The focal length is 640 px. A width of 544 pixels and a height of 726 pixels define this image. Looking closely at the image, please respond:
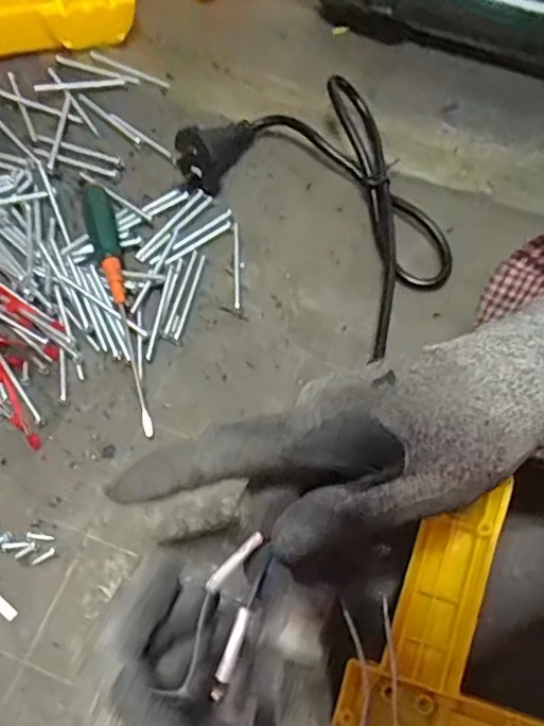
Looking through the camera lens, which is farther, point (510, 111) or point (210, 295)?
point (510, 111)

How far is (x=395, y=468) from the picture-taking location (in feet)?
0.729

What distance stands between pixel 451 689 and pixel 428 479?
0.105 metres

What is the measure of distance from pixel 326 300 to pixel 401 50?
0.631 feet

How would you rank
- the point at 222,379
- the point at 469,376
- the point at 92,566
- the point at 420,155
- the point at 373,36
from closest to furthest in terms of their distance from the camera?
the point at 469,376 → the point at 92,566 → the point at 222,379 → the point at 420,155 → the point at 373,36

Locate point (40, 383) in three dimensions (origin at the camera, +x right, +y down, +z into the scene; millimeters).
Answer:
(-127, 13, 344)

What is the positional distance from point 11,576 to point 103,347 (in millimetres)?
132

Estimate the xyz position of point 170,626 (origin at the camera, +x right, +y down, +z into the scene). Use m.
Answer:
(-0.039, 0.100, 0.228)

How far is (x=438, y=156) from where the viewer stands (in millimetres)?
419

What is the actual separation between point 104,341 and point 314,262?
12.9 cm

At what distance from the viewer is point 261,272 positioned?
0.380 m

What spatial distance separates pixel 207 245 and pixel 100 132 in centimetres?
11.0

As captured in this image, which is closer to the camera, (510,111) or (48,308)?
(48,308)

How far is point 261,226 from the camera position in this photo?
0.392 m

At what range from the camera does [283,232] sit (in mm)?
391

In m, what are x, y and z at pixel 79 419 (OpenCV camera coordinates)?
(-0.104, 0.032, 0.338)

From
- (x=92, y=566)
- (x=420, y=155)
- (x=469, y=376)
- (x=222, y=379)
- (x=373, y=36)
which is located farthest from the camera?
(x=373, y=36)

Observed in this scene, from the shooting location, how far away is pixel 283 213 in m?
0.396

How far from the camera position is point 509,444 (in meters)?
0.227

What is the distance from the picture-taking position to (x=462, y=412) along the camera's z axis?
0.221m

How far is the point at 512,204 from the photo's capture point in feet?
1.319

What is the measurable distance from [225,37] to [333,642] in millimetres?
385
